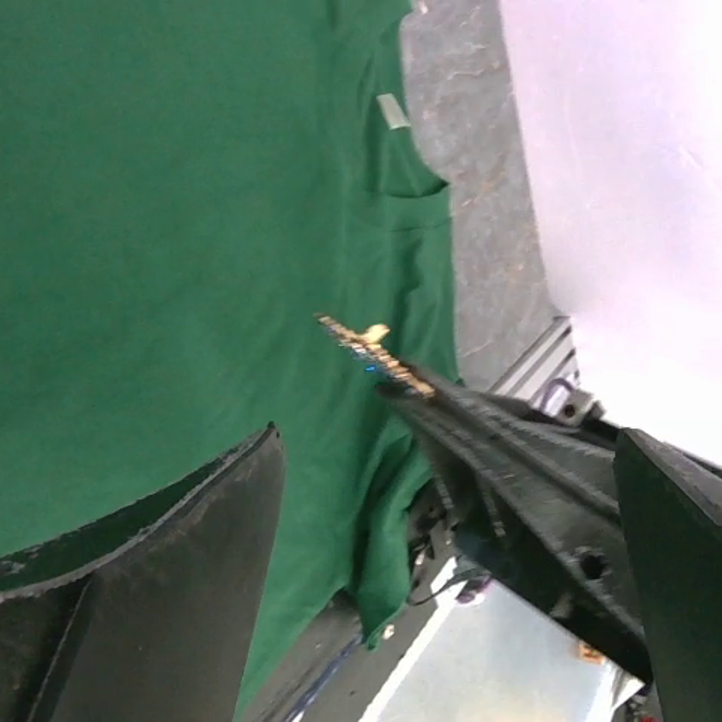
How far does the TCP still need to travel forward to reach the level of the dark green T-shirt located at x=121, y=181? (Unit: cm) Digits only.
17.2
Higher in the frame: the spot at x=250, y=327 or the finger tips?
the spot at x=250, y=327
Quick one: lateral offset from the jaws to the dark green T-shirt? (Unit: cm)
left by 15.0
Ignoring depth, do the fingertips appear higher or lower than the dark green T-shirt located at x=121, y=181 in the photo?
lower
